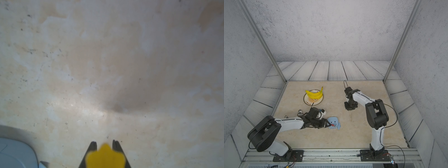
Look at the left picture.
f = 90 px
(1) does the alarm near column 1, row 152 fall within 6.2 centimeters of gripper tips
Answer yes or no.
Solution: No.
